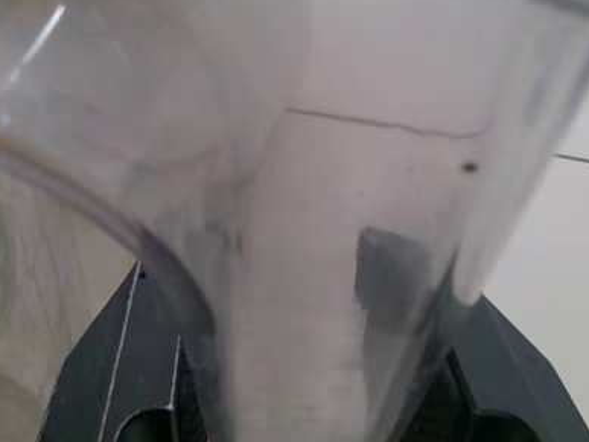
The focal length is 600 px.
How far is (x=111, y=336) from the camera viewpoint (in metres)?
0.068

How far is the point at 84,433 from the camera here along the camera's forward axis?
0.058 meters

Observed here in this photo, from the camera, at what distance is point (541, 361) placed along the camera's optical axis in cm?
7.1

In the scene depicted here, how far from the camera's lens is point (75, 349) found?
67 mm

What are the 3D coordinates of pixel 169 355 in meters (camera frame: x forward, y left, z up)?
(0.066, 0.014, -0.015)

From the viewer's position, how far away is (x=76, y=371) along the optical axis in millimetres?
64

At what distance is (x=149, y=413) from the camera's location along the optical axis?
6.1cm

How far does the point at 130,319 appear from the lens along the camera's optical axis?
0.070 metres

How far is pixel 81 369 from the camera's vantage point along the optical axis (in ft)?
0.212

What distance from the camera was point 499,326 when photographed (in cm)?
7.5
